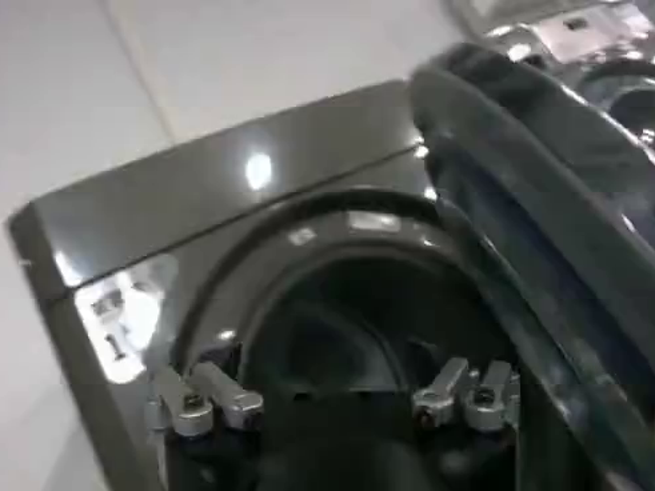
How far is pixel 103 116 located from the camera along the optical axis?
1571 millimetres

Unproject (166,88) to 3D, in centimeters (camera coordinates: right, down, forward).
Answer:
(-63.9, -61.9, 170.1)

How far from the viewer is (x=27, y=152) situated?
1.43 meters

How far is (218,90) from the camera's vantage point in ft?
5.81

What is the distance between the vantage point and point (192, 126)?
1668 mm

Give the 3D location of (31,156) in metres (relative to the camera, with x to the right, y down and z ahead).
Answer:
(-1.005, -0.301, 1.432)

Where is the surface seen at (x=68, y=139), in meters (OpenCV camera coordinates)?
(-0.912, -0.374, 1.495)

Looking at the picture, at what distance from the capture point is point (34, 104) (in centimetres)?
151.0

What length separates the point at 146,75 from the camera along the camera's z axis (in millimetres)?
1698

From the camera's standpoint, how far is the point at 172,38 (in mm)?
1814

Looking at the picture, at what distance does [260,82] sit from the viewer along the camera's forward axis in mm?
1852

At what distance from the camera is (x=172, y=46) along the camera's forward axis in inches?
70.75
